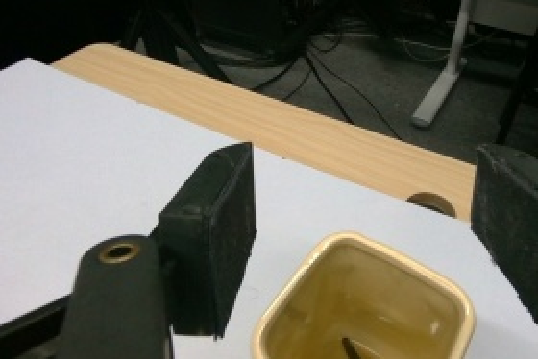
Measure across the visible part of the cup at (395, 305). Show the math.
Physical span ~ 9.0 cm
Edges: (269, 305), (471, 305)
Span in pixels = 471 - 269 = 202 px
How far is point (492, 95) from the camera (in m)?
1.66
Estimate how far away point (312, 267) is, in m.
0.20
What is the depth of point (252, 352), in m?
0.17
